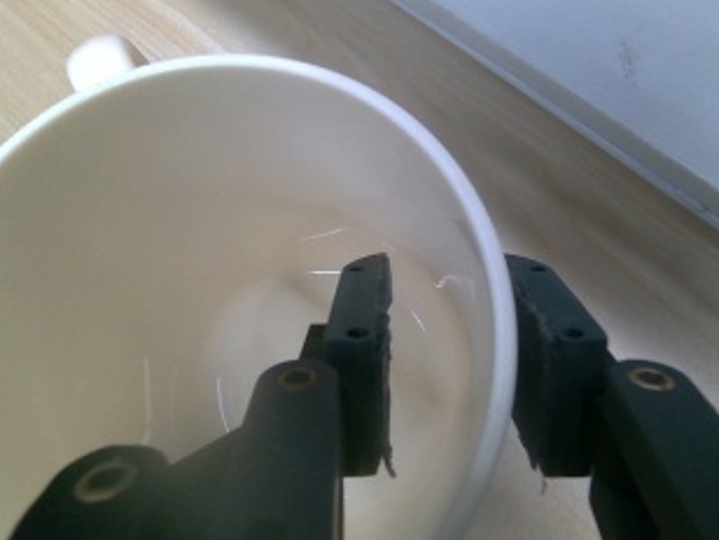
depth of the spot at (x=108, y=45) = 19.9 cm
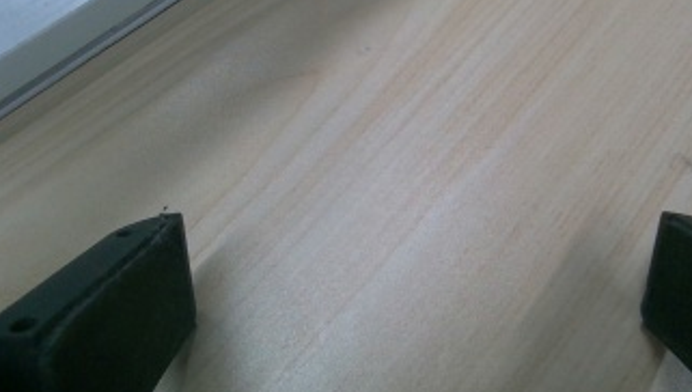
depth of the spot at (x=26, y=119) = 15.8 cm
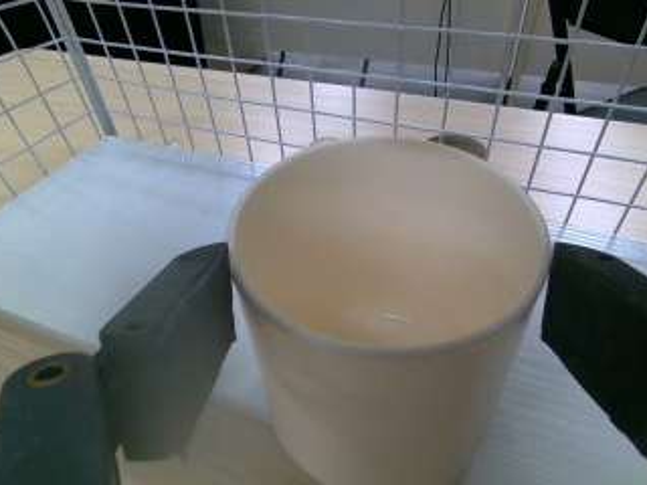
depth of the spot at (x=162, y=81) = 46.2 cm
